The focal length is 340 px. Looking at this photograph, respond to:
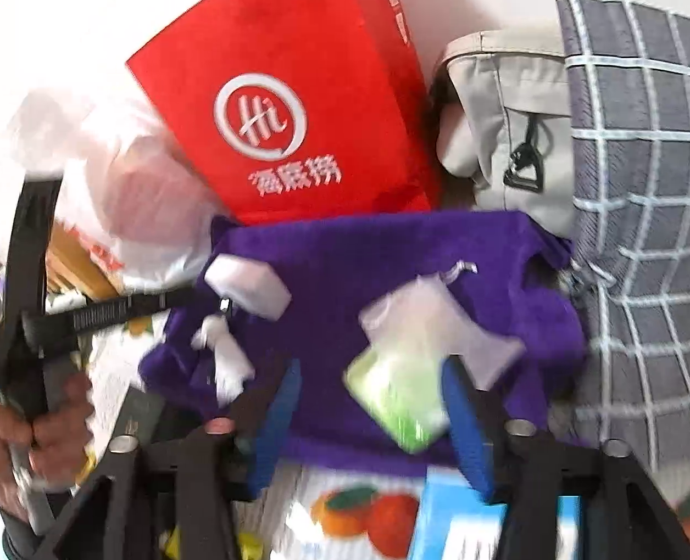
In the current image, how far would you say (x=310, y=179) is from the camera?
11.78 inches

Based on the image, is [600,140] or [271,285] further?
[271,285]

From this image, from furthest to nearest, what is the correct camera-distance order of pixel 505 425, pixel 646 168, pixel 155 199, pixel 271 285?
1. pixel 155 199
2. pixel 271 285
3. pixel 646 168
4. pixel 505 425

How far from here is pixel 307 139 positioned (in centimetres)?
26.3

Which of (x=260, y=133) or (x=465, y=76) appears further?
(x=260, y=133)

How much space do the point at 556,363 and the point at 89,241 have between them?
479 mm

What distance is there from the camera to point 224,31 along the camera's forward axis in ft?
0.634

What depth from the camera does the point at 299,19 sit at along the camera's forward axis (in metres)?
0.180

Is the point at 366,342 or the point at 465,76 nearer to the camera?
the point at 465,76

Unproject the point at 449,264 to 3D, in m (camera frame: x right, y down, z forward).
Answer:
(0.088, -0.013, 0.275)

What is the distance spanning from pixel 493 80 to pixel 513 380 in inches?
8.09

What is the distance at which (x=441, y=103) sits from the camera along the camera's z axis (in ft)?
0.907

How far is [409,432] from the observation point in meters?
0.190

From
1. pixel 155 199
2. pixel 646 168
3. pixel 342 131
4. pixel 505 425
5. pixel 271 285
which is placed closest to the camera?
pixel 505 425

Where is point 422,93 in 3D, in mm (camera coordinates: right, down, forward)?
(70, -174, 274)

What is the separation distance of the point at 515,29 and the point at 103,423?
0.594 m

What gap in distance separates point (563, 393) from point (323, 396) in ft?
0.575

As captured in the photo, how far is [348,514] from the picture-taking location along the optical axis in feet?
0.639

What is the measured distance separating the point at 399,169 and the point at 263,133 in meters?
0.120

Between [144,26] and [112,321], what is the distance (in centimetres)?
40.0

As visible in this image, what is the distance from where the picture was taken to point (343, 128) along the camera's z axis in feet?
0.811

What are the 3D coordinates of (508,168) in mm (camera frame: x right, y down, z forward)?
(127, -88, 234)

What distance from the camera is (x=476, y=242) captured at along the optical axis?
10.39 inches
